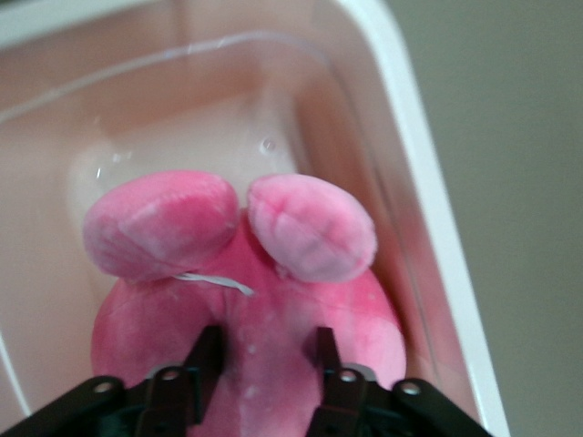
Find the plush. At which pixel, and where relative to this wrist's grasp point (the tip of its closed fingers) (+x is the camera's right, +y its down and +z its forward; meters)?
[274, 274], offset (0.002, -0.035, -0.001)

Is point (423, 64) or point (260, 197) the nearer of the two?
point (260, 197)

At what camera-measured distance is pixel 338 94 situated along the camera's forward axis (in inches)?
7.72

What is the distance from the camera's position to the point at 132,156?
0.878 feet

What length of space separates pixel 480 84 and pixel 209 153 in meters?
0.221

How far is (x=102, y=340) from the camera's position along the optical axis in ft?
0.538

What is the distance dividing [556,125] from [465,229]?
113 mm

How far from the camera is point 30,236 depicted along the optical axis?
22.0 cm

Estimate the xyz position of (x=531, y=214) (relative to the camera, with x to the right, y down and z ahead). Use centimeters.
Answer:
(19.9, -0.5, 29.2)

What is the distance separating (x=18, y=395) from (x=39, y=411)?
0.116 m

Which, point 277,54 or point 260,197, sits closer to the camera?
point 260,197

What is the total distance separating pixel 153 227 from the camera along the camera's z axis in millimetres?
145

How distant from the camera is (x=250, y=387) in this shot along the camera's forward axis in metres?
0.150

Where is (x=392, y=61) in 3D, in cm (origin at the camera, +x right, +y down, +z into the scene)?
(4.0, -6.5, 14.3)

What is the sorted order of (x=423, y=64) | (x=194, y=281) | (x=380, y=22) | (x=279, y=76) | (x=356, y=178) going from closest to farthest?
(x=380, y=22) → (x=194, y=281) → (x=356, y=178) → (x=279, y=76) → (x=423, y=64)

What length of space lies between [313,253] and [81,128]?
0.186 meters

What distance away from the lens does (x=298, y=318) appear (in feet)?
0.519

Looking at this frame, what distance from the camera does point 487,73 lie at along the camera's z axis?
27.6 centimetres
